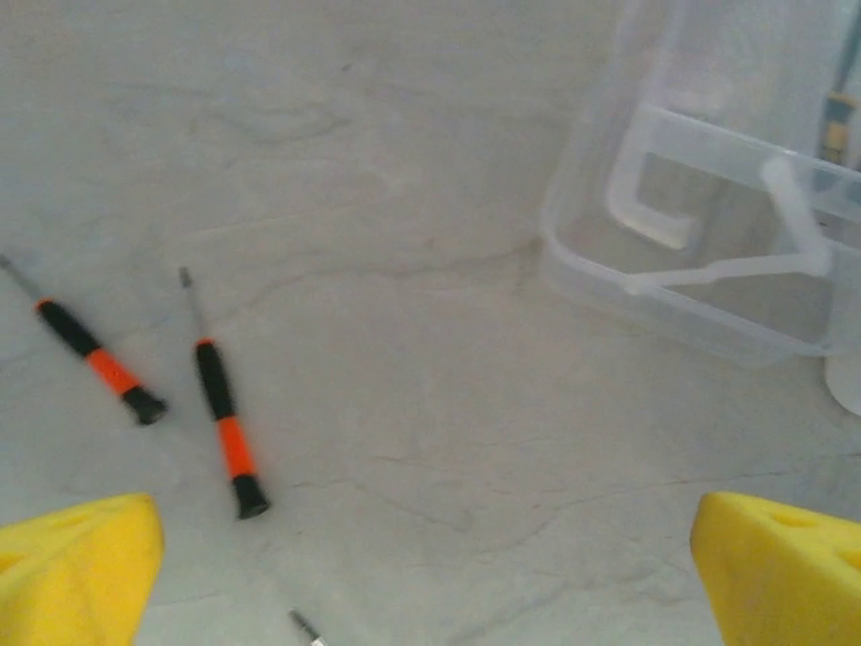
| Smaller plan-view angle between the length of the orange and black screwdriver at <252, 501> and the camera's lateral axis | 66° |
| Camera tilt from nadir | 24° |
